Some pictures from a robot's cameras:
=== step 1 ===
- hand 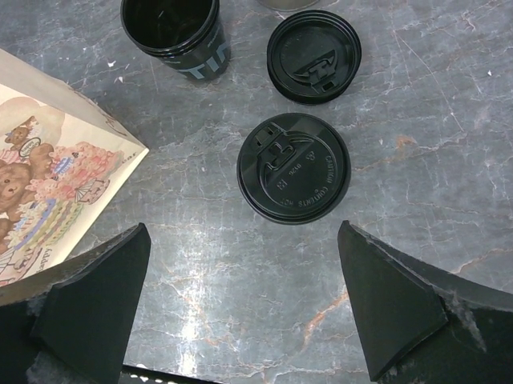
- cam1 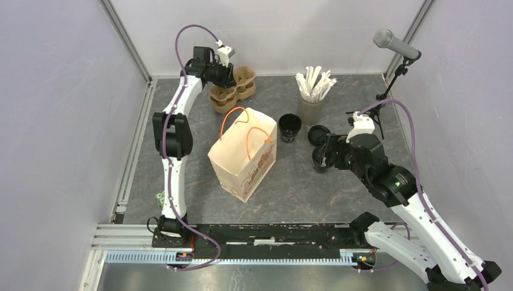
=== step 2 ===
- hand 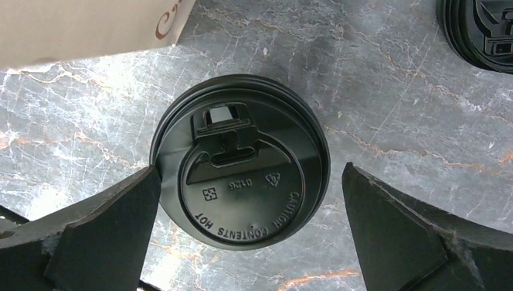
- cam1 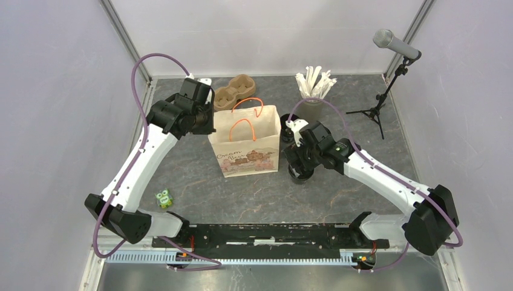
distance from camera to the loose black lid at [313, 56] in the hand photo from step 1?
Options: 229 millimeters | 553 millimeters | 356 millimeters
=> 356 millimeters
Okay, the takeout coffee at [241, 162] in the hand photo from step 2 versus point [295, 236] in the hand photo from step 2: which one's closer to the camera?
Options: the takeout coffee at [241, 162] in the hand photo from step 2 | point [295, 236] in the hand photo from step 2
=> the takeout coffee at [241, 162] in the hand photo from step 2
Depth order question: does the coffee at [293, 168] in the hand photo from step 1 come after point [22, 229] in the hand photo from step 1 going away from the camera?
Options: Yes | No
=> No
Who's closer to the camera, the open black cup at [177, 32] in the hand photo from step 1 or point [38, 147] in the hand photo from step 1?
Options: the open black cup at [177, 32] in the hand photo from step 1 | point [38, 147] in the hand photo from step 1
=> point [38, 147] in the hand photo from step 1
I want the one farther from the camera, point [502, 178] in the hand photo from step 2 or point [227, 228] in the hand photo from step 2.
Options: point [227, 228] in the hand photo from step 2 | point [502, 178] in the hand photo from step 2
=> point [502, 178] in the hand photo from step 2
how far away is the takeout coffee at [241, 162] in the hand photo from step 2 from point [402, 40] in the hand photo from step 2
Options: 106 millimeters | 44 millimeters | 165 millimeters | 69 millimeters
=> 165 millimeters
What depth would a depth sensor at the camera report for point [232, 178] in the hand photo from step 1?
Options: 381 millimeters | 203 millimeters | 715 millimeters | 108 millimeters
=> 381 millimeters
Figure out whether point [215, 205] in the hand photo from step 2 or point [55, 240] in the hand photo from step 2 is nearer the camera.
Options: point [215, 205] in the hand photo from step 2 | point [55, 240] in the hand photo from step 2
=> point [55, 240] in the hand photo from step 2
